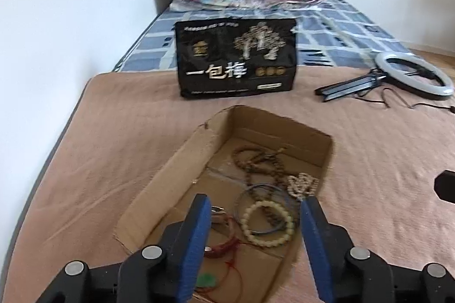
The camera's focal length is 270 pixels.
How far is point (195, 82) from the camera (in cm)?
48.8
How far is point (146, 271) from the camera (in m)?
0.068
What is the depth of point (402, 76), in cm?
58.4
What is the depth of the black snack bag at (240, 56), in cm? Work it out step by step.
Real span ≈ 23.0 cm
Opposite edges: (176, 59), (296, 54)
Span in pixels = √((296 - 176)² + (59 - 54)²) = 120 px
Distance from the camera = focal length × real span / span in pixels = 270 × 23.0 / 120 = 51.8 cm
